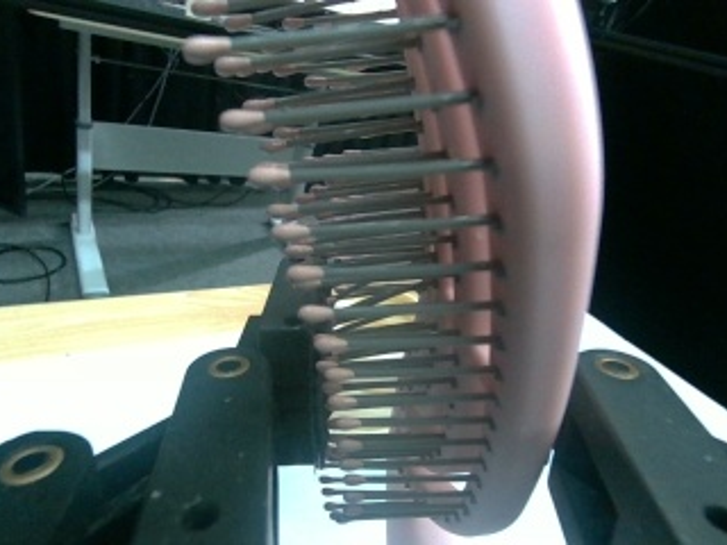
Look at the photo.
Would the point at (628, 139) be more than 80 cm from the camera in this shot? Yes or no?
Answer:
yes
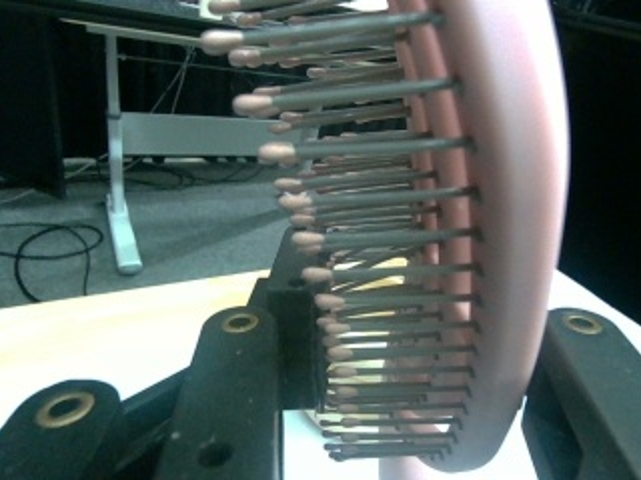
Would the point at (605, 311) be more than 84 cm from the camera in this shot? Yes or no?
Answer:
no
